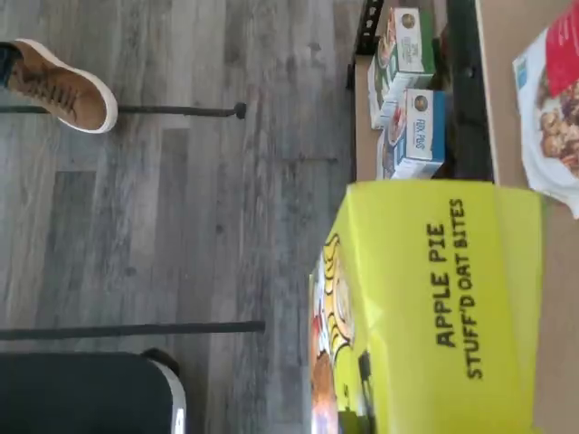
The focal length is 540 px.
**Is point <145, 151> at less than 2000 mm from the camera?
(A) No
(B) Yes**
B

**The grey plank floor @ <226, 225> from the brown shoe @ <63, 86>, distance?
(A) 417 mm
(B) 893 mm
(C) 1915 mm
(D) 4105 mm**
A

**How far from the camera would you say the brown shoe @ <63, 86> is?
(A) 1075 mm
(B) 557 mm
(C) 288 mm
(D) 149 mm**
A

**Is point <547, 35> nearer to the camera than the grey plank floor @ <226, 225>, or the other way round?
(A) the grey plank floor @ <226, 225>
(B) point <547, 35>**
B

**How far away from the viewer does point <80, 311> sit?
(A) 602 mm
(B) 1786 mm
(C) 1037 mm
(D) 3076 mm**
C

